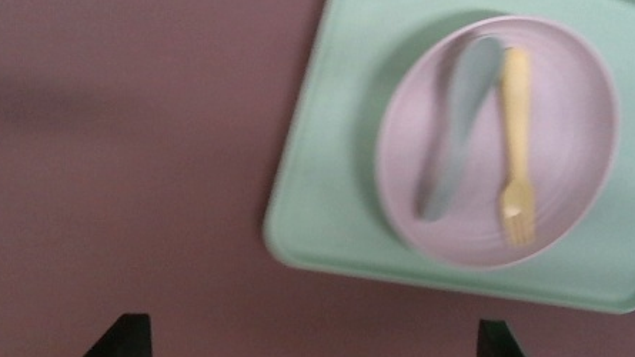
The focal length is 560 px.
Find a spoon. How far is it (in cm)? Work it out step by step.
Pixel: (477, 69)
Endpoints: (422, 217), (489, 36)
Size in the image = sqrt((489 - 422)^2 + (217 - 36)^2) = 193 px
Real size: about 14.3 cm
Depth = focal length * real size / size in the image = 560 * 14.3 / 193 = 41.5 cm
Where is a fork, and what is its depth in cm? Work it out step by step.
Pixel: (518, 197)
Endpoints: (517, 47), (517, 246)
Size in the image = 246 - 47 = 199 px
Real size: about 16.0 cm
Depth = focal length * real size / size in the image = 560 * 16.0 / 199 = 45.0 cm
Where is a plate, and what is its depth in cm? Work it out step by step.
Pixel: (575, 102)
Endpoints: (438, 260), (556, 23)
Size in the image = sqrt((556 - 438)^2 + (260 - 23)^2) = 265 px
Real size: about 19.7 cm
Depth = focal length * real size / size in the image = 560 * 19.7 / 265 = 41.6 cm
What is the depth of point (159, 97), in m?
0.361
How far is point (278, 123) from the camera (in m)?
0.387
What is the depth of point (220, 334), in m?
0.420
